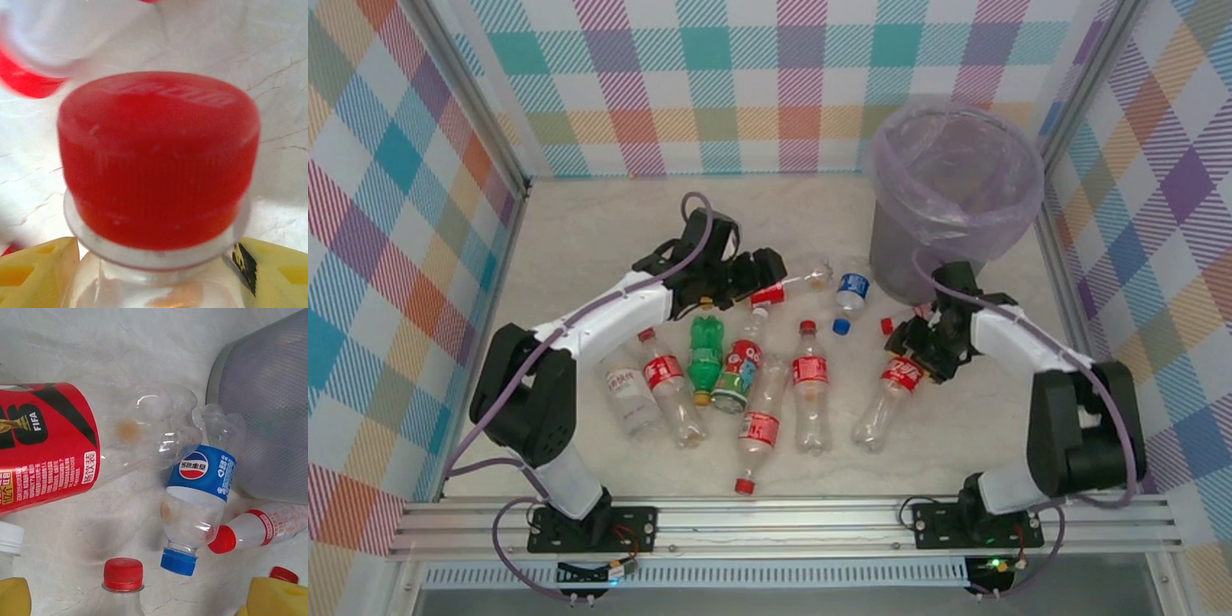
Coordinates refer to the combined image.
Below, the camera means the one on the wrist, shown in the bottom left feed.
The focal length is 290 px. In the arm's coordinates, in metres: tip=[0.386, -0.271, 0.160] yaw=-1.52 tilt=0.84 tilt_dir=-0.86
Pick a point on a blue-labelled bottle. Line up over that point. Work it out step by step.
Blue-labelled bottle: at (203, 470)
Spot straight below the gripper: (22, 547)
Gap right in the image: about 0.145 m
Gap up in the image: about 0.051 m
Image right, in the arm's axes = (cos(yaw), sin(yaw)) = (cos(-1.52), sin(-1.52)) = (0.051, -0.999)
Image up, in the arm's axes = (-sin(yaw), cos(yaw)) = (0.999, 0.051)
Move = gap right * image right + gap up * image up = 0.145 * (0.051, -0.999) + 0.051 * (0.999, 0.051) = (0.058, -0.142) m
Goal = tip + move = (0.386, -0.271) + (0.058, -0.142) = (0.444, -0.413) m
Length of the move = sqrt(0.058^2 + (-0.142)^2) = 0.153 m
Lined up before moving (within 0.02 m)? 0.153 >= 0.02, so no
